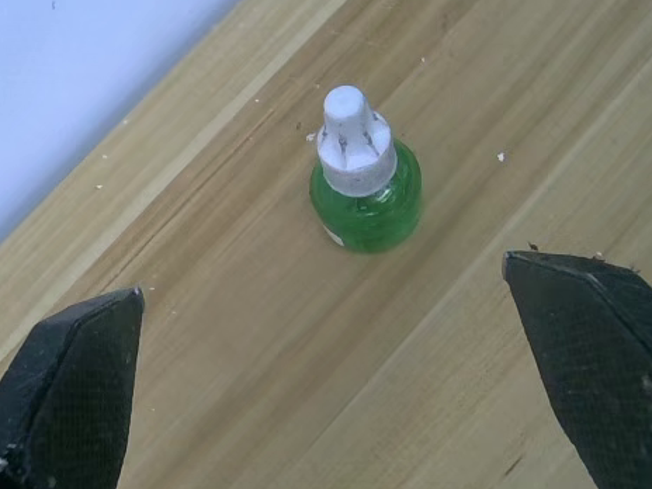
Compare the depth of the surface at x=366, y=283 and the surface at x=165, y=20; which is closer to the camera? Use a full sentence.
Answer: Of the surface at x=366, y=283 and the surface at x=165, y=20, nearest the camera position is the surface at x=366, y=283.
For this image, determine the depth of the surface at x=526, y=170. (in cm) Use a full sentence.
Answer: From where the picture was taken, the surface at x=526, y=170 is about 24.7 cm away.
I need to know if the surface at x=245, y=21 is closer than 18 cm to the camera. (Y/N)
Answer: N
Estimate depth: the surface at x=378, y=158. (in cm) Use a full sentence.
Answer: Measured from the camera, the surface at x=378, y=158 is 19.1 cm away.
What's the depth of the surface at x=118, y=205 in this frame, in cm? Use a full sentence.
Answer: In this image, the depth of the surface at x=118, y=205 is roughly 28.5 cm.
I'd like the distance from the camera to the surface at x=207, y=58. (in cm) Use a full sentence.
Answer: The distance from the camera to the surface at x=207, y=58 is 31.2 cm.
